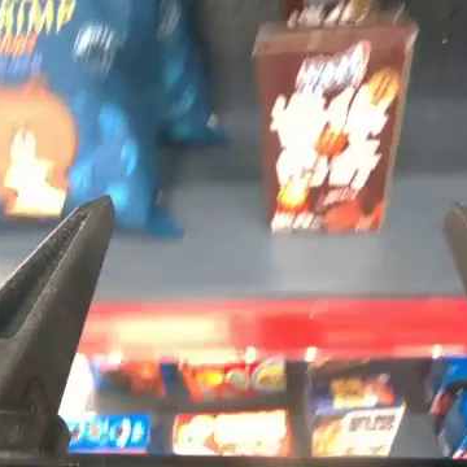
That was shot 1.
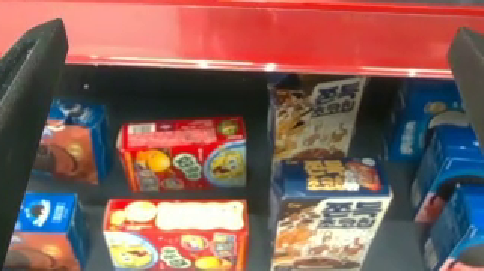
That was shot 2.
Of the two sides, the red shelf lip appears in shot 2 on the left.
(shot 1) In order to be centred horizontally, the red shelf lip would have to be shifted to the left.
